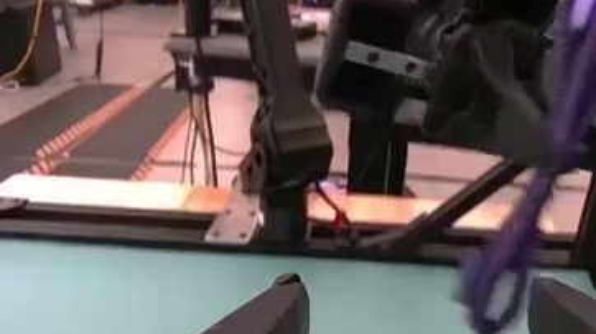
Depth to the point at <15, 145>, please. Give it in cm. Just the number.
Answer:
309.2
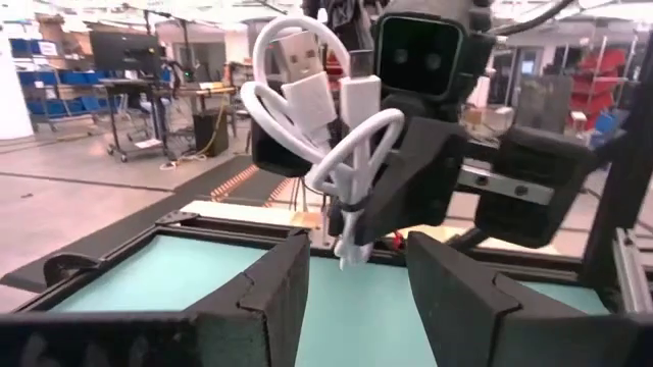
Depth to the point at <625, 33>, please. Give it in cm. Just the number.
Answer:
400.0
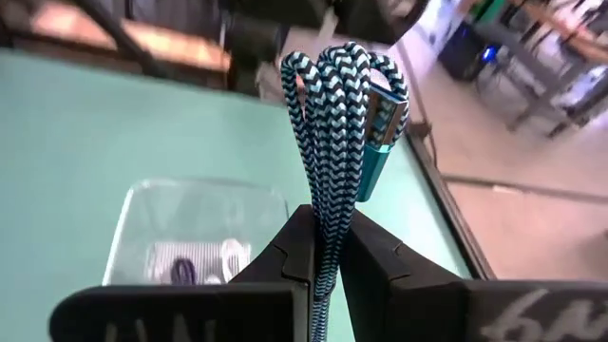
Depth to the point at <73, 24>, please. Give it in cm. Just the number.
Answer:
54.7
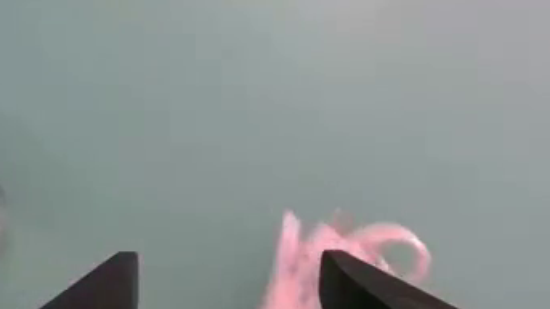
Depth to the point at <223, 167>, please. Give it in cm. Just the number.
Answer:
24.4
